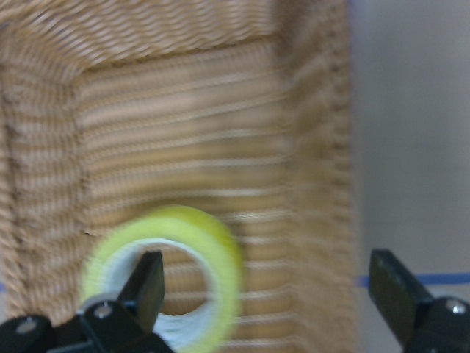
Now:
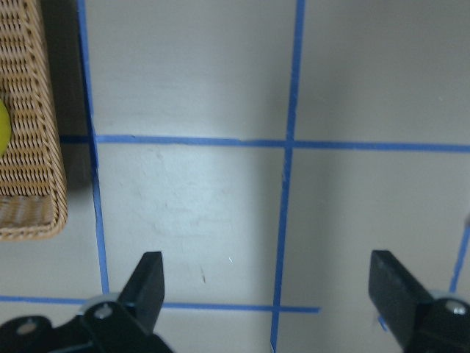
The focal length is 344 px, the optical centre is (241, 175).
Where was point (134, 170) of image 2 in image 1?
hidden
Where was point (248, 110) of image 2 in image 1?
out of view
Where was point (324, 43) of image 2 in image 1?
out of view
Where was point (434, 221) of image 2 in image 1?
out of view
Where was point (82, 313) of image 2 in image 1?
on the gripper
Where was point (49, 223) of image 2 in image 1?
out of view
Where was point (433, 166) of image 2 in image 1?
out of view
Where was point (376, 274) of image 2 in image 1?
on the gripper
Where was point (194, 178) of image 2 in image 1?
out of view
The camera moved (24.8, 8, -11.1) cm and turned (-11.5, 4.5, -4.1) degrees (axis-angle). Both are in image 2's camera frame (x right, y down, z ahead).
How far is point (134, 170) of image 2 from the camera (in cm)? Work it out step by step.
Same point in image 1: hidden, so can't triangulate
Depth by eye ≈ 43.0 cm
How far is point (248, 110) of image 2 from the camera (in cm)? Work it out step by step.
Same point in image 1: out of view, so can't triangulate
Depth by eye ≈ 40.6 cm
